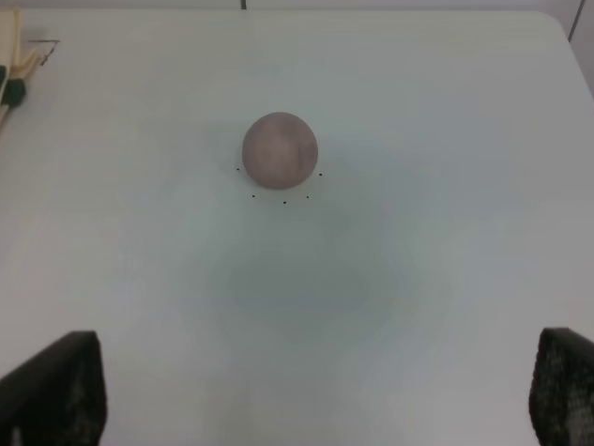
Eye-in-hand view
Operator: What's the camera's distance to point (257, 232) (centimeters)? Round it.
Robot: about 48cm
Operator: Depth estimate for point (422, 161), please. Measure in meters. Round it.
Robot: about 0.53m
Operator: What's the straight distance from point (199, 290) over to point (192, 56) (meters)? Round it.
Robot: about 0.32m
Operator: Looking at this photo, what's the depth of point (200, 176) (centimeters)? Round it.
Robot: about 52cm
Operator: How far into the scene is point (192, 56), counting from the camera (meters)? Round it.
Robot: about 0.65m
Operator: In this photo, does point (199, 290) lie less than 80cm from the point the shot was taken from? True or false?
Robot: true
